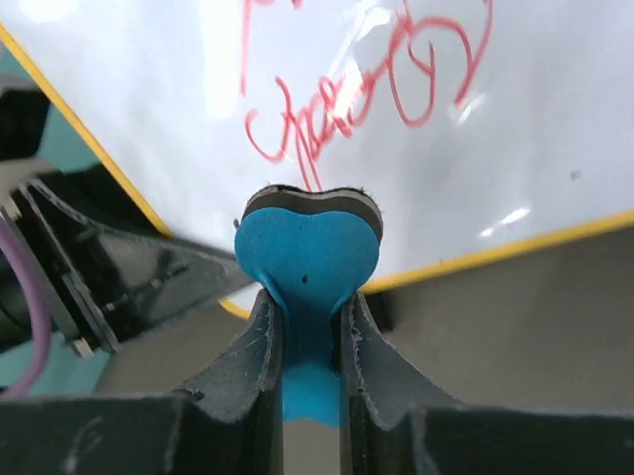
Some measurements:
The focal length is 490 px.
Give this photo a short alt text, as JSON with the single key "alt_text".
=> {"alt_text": "A robot gripper holding a blue eraser near a whiteboard with red scribbles"}
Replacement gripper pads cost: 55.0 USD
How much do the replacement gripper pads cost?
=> 55.0 USD
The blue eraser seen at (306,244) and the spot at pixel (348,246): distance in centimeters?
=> 1.1cm
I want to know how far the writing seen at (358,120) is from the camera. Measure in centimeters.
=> 19.4cm
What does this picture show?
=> A black gripper holds a blue eraser with a dark pad in front of a yellow-edged whiteboard that has red marker scribbles on it.
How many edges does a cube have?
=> 12 edges
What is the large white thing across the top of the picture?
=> It is a whiteboard with a yellow edge and red marker scribbles on it.
